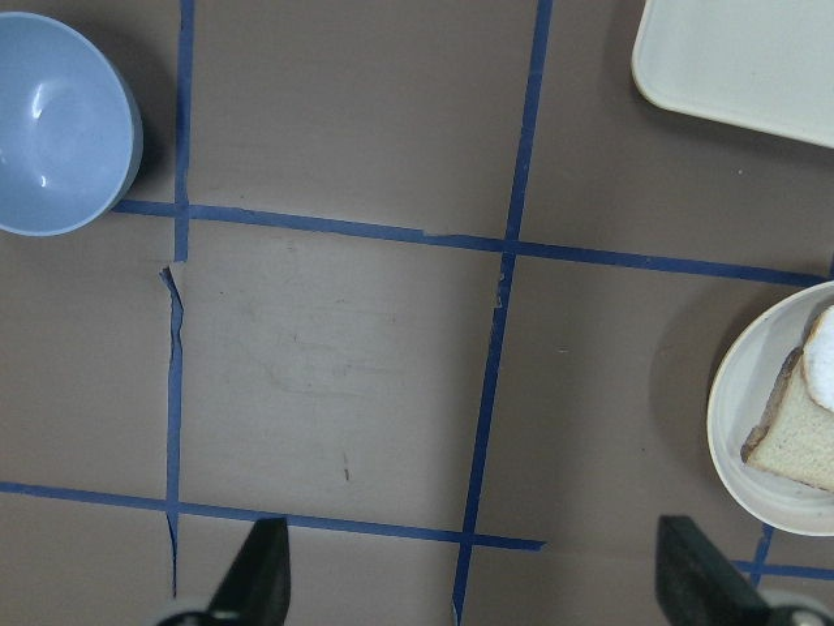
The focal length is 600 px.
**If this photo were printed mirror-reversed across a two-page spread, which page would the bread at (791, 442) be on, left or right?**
Left.

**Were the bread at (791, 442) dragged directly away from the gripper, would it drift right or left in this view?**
Right.

